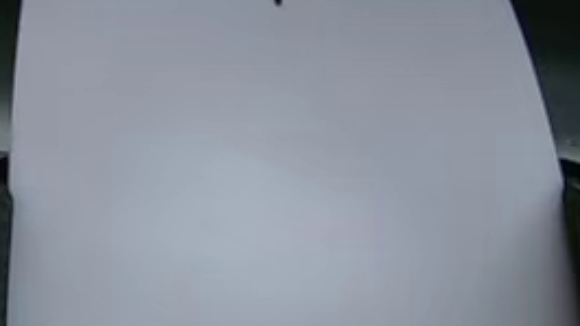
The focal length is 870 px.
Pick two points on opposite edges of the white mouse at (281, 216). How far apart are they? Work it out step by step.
Real size ≈ 5.2 cm
Opposite edges: (14, 216), (561, 216)
Size in the image = 561 − 14 = 547 px
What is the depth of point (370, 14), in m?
0.10
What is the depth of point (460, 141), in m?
0.09
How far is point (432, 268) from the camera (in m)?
0.08
